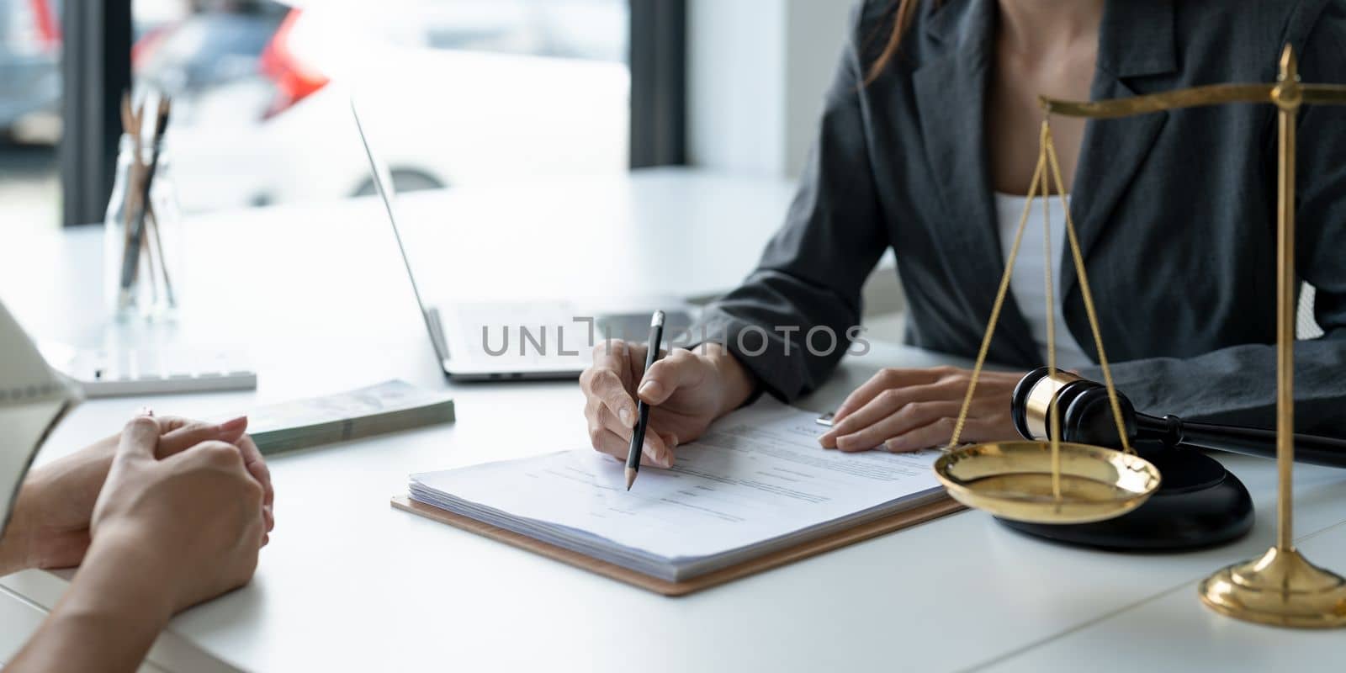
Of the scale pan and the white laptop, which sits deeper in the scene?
the white laptop
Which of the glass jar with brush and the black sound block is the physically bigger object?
the glass jar with brush
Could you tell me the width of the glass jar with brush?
about 2.5 inches
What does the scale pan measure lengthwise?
about 4.4 inches
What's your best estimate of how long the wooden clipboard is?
about 12.0 inches
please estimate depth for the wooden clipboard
about 43.9 inches
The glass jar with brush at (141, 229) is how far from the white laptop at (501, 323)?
about 12.9 inches
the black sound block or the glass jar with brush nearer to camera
the black sound block
